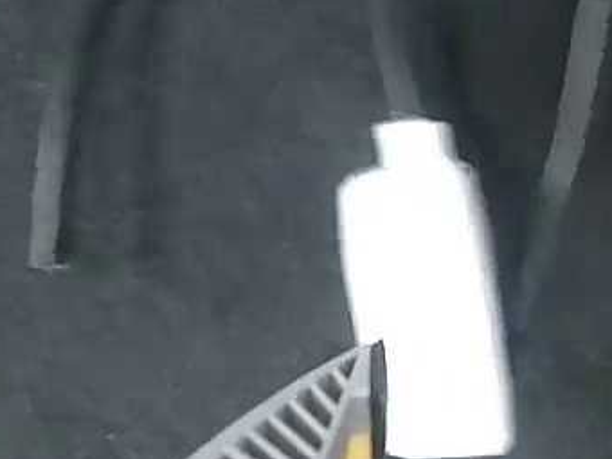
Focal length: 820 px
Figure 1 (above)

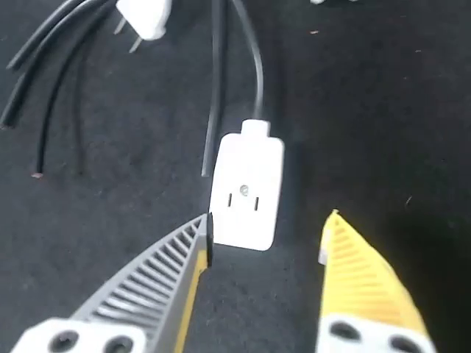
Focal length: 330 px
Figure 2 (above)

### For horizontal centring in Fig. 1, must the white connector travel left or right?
Left.

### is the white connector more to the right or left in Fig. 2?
Left.

